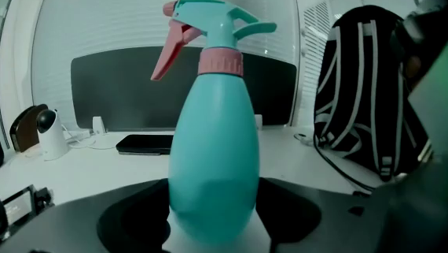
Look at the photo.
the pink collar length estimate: 1.0 inches.
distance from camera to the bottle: 2.1 inches.
